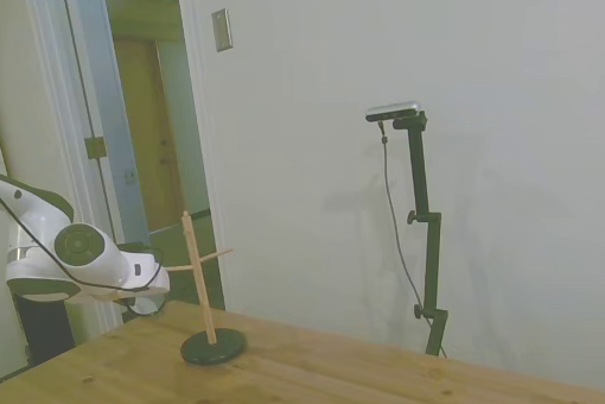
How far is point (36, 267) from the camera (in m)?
0.703
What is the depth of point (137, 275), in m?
0.827
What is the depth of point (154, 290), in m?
0.896
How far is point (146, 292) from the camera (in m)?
0.903
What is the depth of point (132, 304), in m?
0.992
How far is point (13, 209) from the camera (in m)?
0.729
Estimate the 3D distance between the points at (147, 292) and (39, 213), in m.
0.256
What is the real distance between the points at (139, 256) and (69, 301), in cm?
17.5
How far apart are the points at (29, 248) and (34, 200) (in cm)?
7.8
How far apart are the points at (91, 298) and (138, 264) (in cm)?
13.7
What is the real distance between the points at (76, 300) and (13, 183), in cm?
27.8
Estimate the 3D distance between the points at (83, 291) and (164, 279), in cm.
14.7
